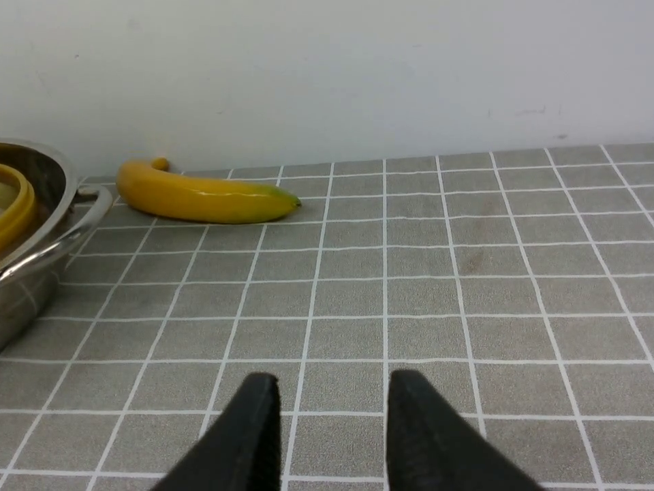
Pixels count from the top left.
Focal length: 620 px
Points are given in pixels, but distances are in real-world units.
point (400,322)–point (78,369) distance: 18.6 cm
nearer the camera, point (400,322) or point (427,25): point (400,322)
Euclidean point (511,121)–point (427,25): 10.8 cm
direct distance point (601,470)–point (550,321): 9.6 cm
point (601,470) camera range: 26.9 cm
